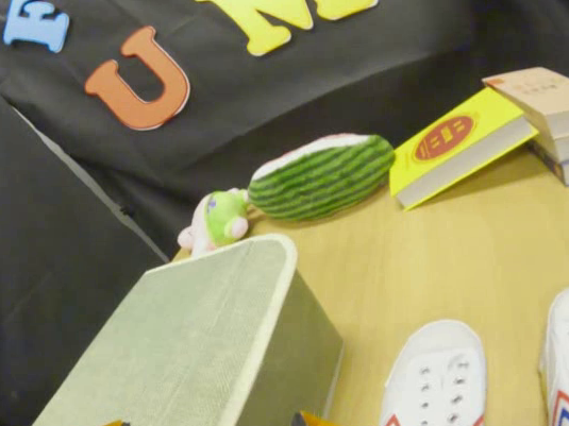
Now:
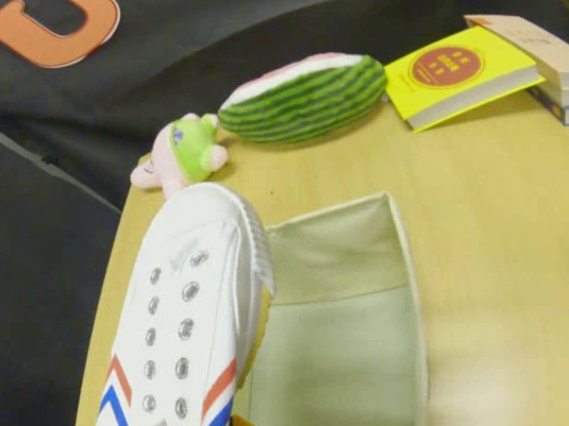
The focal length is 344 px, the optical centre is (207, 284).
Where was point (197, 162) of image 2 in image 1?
[221, 229]
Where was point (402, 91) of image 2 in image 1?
[400, 170]
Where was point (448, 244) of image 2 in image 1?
[389, 310]
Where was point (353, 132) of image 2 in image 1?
[354, 212]
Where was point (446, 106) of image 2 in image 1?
[432, 179]
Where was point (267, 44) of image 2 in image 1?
[306, 128]
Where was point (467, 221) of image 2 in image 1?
[418, 289]
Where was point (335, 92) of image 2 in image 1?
[331, 171]
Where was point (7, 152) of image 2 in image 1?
[92, 196]
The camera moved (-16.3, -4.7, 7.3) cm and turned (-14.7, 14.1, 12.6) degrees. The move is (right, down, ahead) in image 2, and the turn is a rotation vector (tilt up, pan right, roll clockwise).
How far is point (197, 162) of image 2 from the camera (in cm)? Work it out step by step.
Same point in image 1: (221, 229)
Lens distortion: too large to triangulate
Depth ≈ 55.5 cm
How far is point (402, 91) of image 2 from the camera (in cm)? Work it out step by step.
Same point in image 1: (400, 170)
Lens distortion: too large to triangulate
Depth ≈ 38.3 cm
